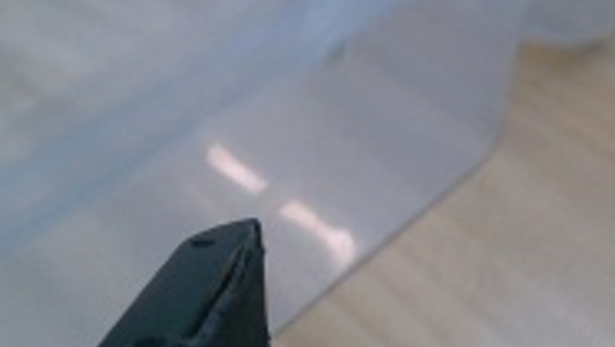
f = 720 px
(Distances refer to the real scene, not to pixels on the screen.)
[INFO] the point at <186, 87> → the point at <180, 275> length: 18.4 cm
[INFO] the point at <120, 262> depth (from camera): 21.5 cm
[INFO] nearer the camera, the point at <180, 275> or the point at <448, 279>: the point at <180, 275>
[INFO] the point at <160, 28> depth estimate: 28.5 cm
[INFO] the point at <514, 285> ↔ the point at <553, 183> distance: 4.2 cm
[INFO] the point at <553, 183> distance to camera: 22.2 cm
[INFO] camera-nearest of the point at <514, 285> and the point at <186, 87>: the point at <514, 285>
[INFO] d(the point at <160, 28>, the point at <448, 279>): 15.2 cm
